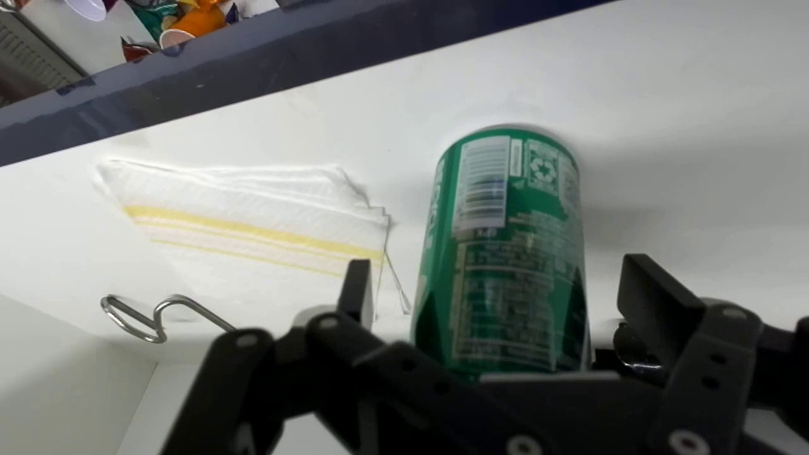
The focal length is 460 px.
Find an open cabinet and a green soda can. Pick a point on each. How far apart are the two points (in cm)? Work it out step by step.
Open cabinet: pixel (682, 127), depth ≈ 15.4 cm
Green soda can: pixel (505, 240), depth ≈ 14.3 cm
Offset across the image ≈ 7.2 cm
Depth offset = 15.4 − 14.3 = 1.1 cm
Distance = √(offset across the image² + depth offset²) = √(7.2² + 1.1²) = 7.3 cm
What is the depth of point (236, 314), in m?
0.376
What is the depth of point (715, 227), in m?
0.194
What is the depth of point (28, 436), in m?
0.448
